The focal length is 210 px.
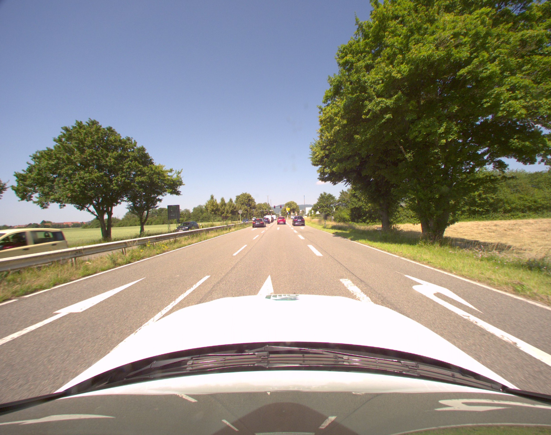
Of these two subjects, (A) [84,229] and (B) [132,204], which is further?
(B) [132,204]

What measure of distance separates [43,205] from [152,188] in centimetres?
951

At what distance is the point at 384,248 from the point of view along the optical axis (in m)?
8.81

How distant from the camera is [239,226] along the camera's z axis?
95.3 ft

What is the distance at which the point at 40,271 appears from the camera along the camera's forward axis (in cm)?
594

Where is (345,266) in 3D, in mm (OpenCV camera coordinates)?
(1972, 1466, 6149)

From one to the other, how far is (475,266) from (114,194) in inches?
1229

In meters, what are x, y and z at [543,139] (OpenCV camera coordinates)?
(11.11, -3.20, 8.69)

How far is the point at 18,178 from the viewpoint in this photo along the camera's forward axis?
62.8 ft

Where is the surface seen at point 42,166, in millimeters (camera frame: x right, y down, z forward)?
(-21743, -4486, 18949)

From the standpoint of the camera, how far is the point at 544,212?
38559 mm

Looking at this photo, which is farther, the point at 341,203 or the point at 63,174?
the point at 341,203

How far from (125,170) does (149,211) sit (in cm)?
855

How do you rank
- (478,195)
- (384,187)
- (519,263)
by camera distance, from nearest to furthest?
(519,263) → (384,187) → (478,195)

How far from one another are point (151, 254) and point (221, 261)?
3.49 metres

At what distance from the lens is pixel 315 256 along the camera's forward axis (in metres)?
7.76

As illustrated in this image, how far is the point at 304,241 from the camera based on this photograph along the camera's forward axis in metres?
12.4

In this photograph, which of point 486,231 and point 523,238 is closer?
point 523,238

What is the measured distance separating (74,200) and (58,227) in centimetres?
1549

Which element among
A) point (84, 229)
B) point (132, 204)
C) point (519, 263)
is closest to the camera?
point (519, 263)

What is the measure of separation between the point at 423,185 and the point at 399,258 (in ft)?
16.1

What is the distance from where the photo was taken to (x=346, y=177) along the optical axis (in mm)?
19248

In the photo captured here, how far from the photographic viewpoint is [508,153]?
361 inches
